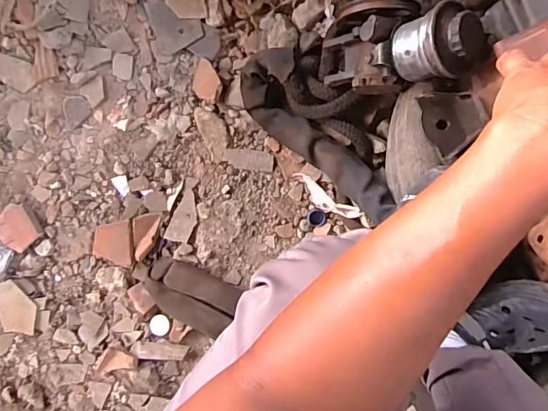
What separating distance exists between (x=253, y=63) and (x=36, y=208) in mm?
501

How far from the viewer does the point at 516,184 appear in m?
0.218

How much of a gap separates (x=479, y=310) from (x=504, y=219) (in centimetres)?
50.0

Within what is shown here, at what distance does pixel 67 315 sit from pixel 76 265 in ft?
0.342

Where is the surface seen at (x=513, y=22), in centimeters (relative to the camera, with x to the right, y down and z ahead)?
(33.2, -25.5, 62.0)

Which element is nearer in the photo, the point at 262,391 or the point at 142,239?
the point at 262,391

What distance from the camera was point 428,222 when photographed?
236 millimetres

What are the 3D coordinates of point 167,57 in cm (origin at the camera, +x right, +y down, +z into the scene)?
(-19.9, -27.7, 83.9)

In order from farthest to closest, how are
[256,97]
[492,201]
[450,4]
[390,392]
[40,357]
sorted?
[40,357]
[256,97]
[450,4]
[390,392]
[492,201]

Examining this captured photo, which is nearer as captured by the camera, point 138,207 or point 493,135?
point 493,135

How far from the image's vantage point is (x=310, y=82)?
0.759m

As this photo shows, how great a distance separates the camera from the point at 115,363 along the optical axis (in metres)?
0.873

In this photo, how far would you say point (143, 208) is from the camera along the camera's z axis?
856 millimetres

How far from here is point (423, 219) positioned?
238 mm

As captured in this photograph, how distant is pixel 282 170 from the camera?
841mm

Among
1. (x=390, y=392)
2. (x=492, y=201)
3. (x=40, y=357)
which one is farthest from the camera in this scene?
(x=40, y=357)

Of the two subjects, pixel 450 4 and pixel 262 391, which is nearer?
pixel 262 391

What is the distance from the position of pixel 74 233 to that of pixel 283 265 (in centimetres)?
65.2

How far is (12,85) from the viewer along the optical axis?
859 millimetres

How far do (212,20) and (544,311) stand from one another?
72.0cm

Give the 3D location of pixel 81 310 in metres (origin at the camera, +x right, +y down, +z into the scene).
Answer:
(-0.377, 0.207, 0.877)

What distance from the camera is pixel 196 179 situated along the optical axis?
2.803 ft

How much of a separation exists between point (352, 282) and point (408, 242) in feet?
0.123
